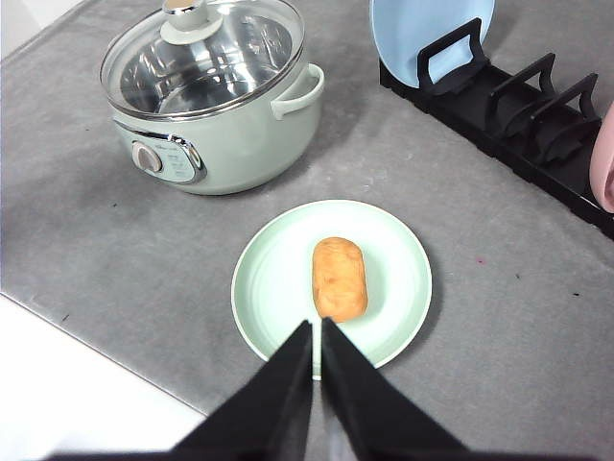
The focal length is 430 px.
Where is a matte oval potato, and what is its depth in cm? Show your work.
Pixel: (340, 278)
Endpoints: (334, 236), (342, 322)
Size in the image = sqrt((342 - 334)^2 + (322 - 236)^2) = 86 px
Real size: about 8.7 cm
Distance from the camera = focal length * real size / size in the image = 430 * 8.7 / 86 = 43.5 cm
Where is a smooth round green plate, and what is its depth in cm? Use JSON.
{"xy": [268, 288], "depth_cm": 45.5}
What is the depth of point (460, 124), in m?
0.544
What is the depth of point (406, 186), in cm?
51.7
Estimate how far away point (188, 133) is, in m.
0.444
